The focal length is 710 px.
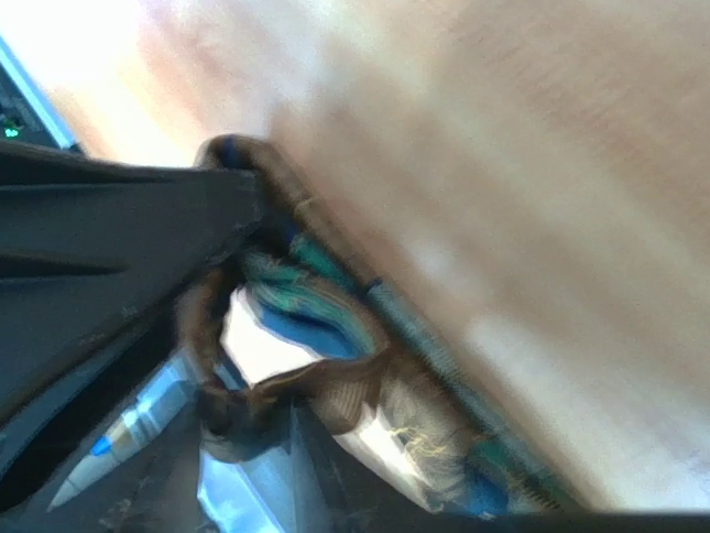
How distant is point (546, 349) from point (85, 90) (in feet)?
0.816

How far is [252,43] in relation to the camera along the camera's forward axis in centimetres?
14.6

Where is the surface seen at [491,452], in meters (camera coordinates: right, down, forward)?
(0.025, 0.035, 0.135)

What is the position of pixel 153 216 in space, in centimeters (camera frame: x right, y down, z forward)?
(-4.1, -1.0, 14.2)

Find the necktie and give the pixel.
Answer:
(380, 404)

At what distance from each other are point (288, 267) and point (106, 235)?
41 mm

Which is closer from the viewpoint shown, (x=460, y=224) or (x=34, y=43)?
(x=460, y=224)

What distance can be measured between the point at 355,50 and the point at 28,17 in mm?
262

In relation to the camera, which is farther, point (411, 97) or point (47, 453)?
point (47, 453)

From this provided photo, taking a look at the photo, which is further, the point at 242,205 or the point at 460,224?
the point at 242,205

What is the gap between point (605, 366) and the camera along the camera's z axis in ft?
0.350

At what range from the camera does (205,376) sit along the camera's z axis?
0.136 m

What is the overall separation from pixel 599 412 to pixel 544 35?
2.28 inches

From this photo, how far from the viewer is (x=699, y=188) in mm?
80

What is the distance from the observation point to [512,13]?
0.089 m

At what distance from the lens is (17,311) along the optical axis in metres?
0.124

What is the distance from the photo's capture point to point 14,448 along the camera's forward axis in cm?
12.0

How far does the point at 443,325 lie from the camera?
0.459 ft
